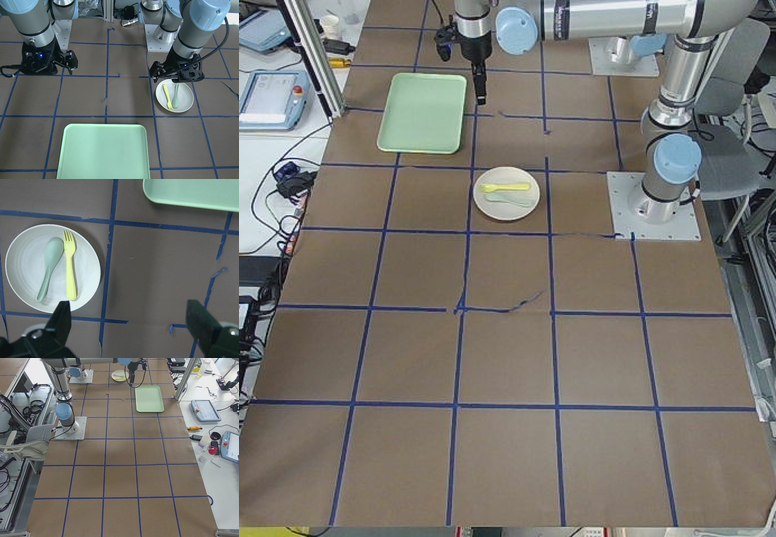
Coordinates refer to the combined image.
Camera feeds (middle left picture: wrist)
* **fingertips → the plate seen at (24, 267) (millimetres):** 332
